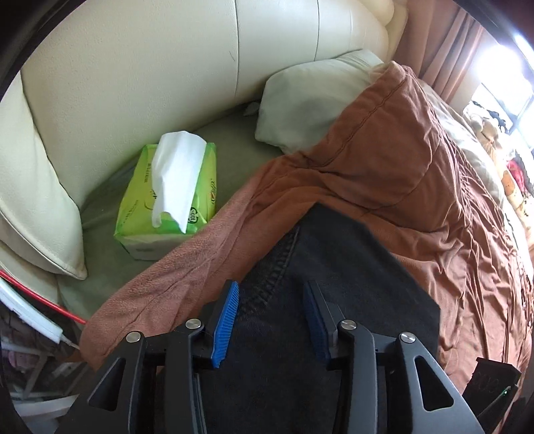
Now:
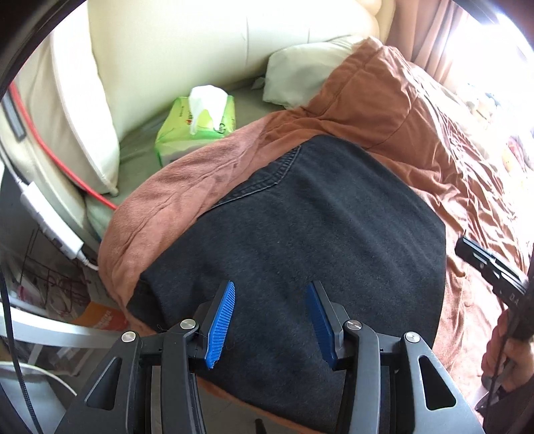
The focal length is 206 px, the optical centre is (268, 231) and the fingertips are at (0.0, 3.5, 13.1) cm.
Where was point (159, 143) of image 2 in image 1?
[118, 235]
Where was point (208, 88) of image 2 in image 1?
[180, 140]
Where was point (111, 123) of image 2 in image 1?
[64, 195]
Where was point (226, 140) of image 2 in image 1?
[199, 240]
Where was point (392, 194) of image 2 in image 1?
[394, 291]
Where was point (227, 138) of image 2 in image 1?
[200, 235]
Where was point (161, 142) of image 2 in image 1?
[120, 234]
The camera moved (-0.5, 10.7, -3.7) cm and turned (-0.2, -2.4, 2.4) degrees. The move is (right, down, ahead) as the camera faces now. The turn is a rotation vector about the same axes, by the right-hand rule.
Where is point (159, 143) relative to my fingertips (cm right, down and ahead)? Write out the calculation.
Match in image 1: (118, 235)
Lens distortion: too large to triangulate
Estimated depth ≈ 19.5 cm
Right of the camera ≈ -12.3 cm
Down from the camera ≈ -10.0 cm
From the fingertips = (right, down, depth) − fingertips = (-12.3, -10.0, 19.5) − (0.0, 3.5, 13.1) = (-12.3, -13.5, 6.4) cm
Between the fingers? no
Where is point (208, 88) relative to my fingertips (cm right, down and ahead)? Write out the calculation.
Match in image 1: (180, 140)
Lens distortion: too large to triangulate
Estimated depth ≈ 22.3 cm
Right of the camera ≈ -8.1 cm
Down from the camera ≈ -19.5 cm
From the fingertips = (right, down, depth) − fingertips = (-8.1, -19.5, 22.3) − (0.0, 3.5, 13.1) = (-8.1, -23.0, 9.2) cm
Between the fingers? no
